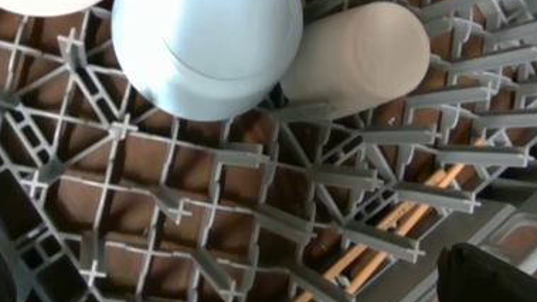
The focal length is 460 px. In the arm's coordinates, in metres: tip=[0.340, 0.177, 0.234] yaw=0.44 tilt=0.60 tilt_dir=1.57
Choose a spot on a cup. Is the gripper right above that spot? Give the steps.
Cup: at (207, 13)
Spot straight below the gripper: (121, 186)
Gap right in the picture ~ 0.037 m
Gap up in the picture ~ 0.101 m
Picture right, in the arm's axes = (cos(yaw), sin(yaw)) = (cos(0.44), sin(0.44)) = (0.905, 0.426)
Picture up, in the arm's axes = (-sin(yaw), cos(yaw)) = (-0.426, 0.905)
Move = gap right * picture right + gap up * picture up = 0.037 * (0.905, 0.426) + 0.101 * (-0.426, 0.905) = (-0.010, 0.107) m
Goal = tip + move = (0.340, 0.177) + (-0.010, 0.107) = (0.330, 0.284) m
Length of the move = sqrt((-0.010)**2 + 0.107**2) = 0.107 m
Lined up (within 0.02 m)? 0.107 >= 0.02, so no
